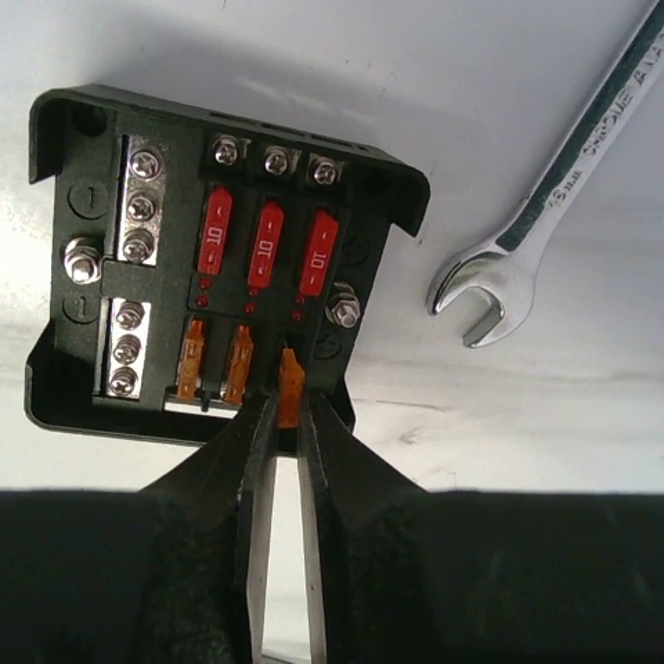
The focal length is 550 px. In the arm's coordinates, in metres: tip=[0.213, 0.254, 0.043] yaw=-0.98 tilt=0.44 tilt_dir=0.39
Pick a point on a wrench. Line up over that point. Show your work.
Wrench: pixel (501, 266)
Going straight down, the gripper lands at: (276, 401)
Gap right in the picture ≈ 0.072 m
Gap up in the picture ≈ 0.028 m
Picture right, in the arm's axes = (cos(yaw), sin(yaw)) = (cos(-0.98), sin(-0.98)) = (0.557, -0.830)
Picture up, in the arm's axes = (-sin(yaw), cos(yaw)) = (0.830, 0.557)
Move = gap right × picture right + gap up × picture up = 0.072 × (0.557, -0.830) + 0.028 × (0.830, 0.557) = (0.063, -0.044) m
New position = tip + move = (0.213, 0.254) + (0.063, -0.044) = (0.276, 0.210) m
Distance to move = √(0.063² + (-0.044)²) = 0.077 m
Lined up to begin with (within 0.02 m)? 0.077 ≥ 0.02, so no
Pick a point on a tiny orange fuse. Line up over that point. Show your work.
Tiny orange fuse: pixel (291, 376)
Going straight down, the gripper lands at: (276, 401)
Gap right in the picture ≈ 0.005 m
Gap up in the picture ≈ 0.009 m
Picture right, in the arm's axes = (cos(yaw), sin(yaw)) = (cos(-0.98), sin(-0.98)) = (0.557, -0.830)
Picture up, in the arm's axes = (-sin(yaw), cos(yaw)) = (0.830, 0.557)
Move = gap right × picture right + gap up × picture up = 0.005 × (0.557, -0.830) + 0.009 × (0.830, 0.557) = (0.010, 0.001) m
New position = tip + move = (0.213, 0.254) + (0.010, 0.001) = (0.223, 0.255) m
Distance to move = √(0.010² + 0.001²) = 0.010 m
Lined up to begin with (within 0.02 m)? 0.010 < 0.02, so yes
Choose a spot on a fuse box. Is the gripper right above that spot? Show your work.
Fuse box: pixel (220, 238)
Going straight down, the gripper lands at: (276, 401)
Gap right in the picture ≈ -0.011 m
Gap up in the picture ≈ 0.046 m
Picture right, in the arm's axes = (cos(yaw), sin(yaw)) = (cos(-0.98), sin(-0.98)) = (0.557, -0.830)
Picture up, in the arm's axes = (-sin(yaw), cos(yaw)) = (0.830, 0.557)
Move = gap right × picture right + gap up × picture up = -0.011 × (0.557, -0.830) + 0.046 × (0.830, 0.557) = (0.032, 0.035) m
New position = tip + move = (0.213, 0.254) + (0.032, 0.035) = (0.245, 0.289) m
Distance to move = √(0.032² + 0.035²) = 0.047 m
Lined up (within 0.02 m)? 0.047 ≥ 0.02, so no
